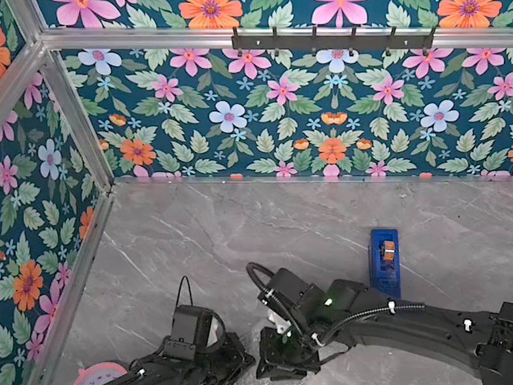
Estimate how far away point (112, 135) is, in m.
1.158
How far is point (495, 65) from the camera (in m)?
1.021
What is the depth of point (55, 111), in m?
1.048
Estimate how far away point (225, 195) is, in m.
1.199
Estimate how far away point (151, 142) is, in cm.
117.6
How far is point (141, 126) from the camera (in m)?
1.137
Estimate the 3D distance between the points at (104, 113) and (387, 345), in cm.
88.1
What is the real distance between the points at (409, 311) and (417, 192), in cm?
67.1
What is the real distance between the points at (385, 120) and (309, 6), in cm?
33.3
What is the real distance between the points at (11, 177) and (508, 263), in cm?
105.1
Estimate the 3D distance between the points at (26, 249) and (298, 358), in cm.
61.2
